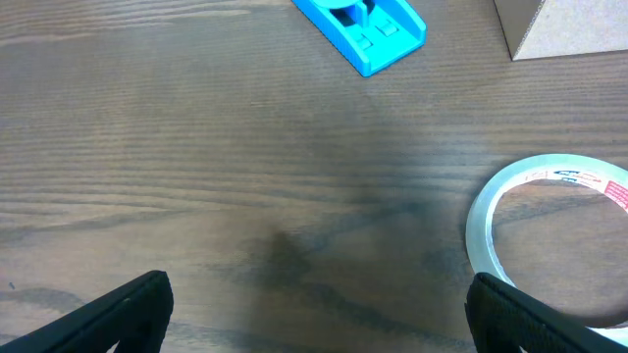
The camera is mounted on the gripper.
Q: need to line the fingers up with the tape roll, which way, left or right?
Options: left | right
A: right
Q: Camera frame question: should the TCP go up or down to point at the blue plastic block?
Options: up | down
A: up
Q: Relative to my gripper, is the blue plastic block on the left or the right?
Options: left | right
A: right
